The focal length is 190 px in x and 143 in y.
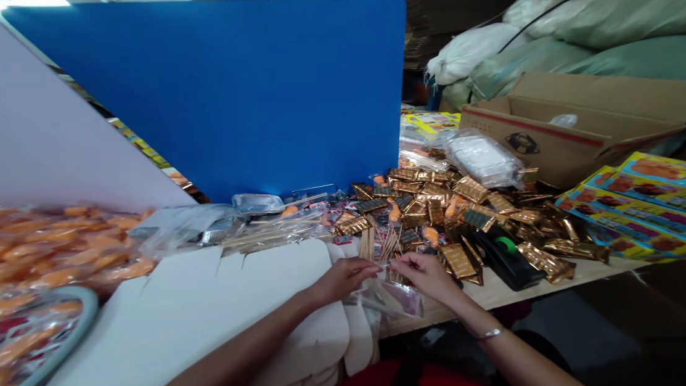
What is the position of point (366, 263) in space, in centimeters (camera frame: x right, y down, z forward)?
(4.4, 16.4, 35.1)

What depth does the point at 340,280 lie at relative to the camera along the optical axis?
31.7 cm

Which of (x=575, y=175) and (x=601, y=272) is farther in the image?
(x=575, y=175)

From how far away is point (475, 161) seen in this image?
21.46 inches

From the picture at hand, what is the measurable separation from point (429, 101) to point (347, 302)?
72.24 inches

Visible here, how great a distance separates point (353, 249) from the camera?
1.656 feet

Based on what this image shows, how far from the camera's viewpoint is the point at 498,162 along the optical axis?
0.502 meters

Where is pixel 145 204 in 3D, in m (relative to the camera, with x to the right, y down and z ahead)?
(-0.590, 0.041, 0.678)

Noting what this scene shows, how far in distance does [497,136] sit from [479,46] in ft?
2.360

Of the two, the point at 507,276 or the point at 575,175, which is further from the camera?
the point at 575,175

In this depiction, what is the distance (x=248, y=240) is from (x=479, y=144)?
0.782 metres

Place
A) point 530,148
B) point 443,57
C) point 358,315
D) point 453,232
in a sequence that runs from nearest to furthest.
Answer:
1. point 358,315
2. point 453,232
3. point 530,148
4. point 443,57

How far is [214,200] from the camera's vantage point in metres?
0.641

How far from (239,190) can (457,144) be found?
0.744 metres

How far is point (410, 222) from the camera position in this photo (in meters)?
0.516

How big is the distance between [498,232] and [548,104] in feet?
2.323

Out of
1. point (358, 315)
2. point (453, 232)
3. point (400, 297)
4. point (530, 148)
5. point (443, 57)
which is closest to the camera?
point (358, 315)

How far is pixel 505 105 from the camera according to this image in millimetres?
746

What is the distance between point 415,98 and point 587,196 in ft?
5.769

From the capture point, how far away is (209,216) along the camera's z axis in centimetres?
54.7

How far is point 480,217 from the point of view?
17.43 inches

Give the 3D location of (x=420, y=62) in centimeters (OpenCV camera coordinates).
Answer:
(49.3, -109.5, 111.3)

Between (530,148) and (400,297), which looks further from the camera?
(530,148)
